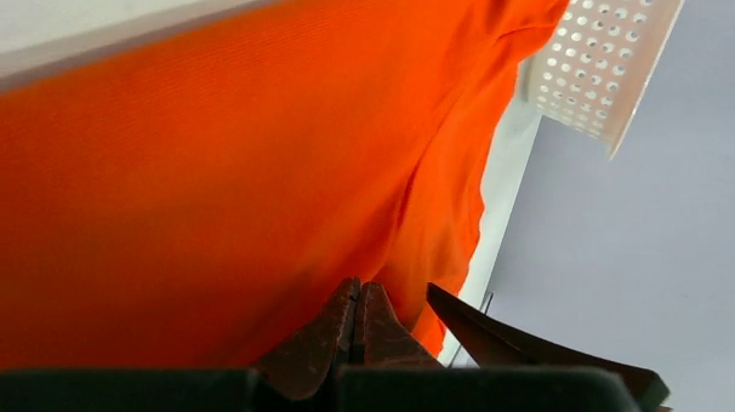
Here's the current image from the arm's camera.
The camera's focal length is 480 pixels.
<question>How far ahead, along the approach direction, is the white perforated basket located at (613, 39) from the gripper fingers? Report lengths in m. Round it. Answer in JSON.</question>
<answer>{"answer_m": 0.25}</answer>
<question>lateral delta fingertips to the white perforated basket located at (613, 39)
Report lengths in m. Round it. Answer in JSON. Use signs: + is right.</question>
<answer>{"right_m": 0.17}</answer>
<question>Compute the lateral displacement of the orange cloth located at (218, 184) from the center of the fingertips. Report lengths in m. Round it. Answer in JSON. Count right as positive.</question>
<answer>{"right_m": -0.03}</answer>
<question>Please tell me the depth of the orange cloth located at (218, 184) as seen from the camera. Report lengths in m. Round it. Answer in JSON.</question>
<answer>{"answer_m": 0.10}</answer>
